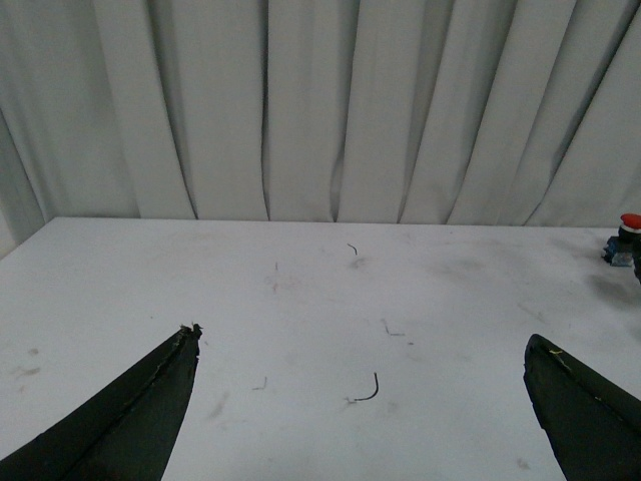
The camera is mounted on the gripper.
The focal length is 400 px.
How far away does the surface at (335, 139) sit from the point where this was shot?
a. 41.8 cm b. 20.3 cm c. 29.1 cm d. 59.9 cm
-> d
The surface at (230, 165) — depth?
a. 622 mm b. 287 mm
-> a
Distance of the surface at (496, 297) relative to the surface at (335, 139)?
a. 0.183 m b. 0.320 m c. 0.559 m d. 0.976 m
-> b
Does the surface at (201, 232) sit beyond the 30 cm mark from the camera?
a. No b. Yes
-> b
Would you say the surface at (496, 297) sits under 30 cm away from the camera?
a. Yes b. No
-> b
